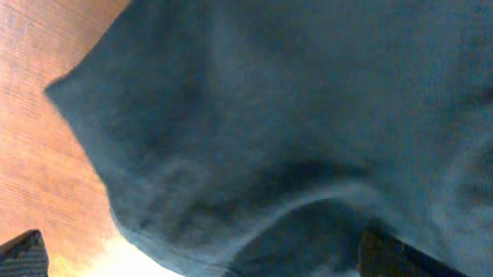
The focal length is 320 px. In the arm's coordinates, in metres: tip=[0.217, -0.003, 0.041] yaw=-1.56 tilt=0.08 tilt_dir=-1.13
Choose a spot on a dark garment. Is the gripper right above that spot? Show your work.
Dark garment: at (288, 101)
Going straight down, the gripper lands at: (195, 166)
Offset right in the picture ≈ 0.040 m
Offset up in the picture ≈ 0.027 m
Picture right, in the arm's axes = (cos(yaw), sin(yaw)) = (cos(-1.56), sin(-1.56)) = (0.011, -1.000)
Picture up, in the arm's axes = (-sin(yaw), cos(yaw)) = (1.000, 0.011)
Move = offset right × picture right + offset up × picture up = 0.040 × (0.011, -1.000) + 0.027 × (1.000, 0.011) = (0.027, -0.040) m
Goal = tip + move = (0.217, -0.003) + (0.027, -0.040) = (0.244, -0.043) m
Distance to move = √(0.027² + (-0.040)²) = 0.048 m
Lined up (within 0.02 m)? 0.048 ≥ 0.02, so no
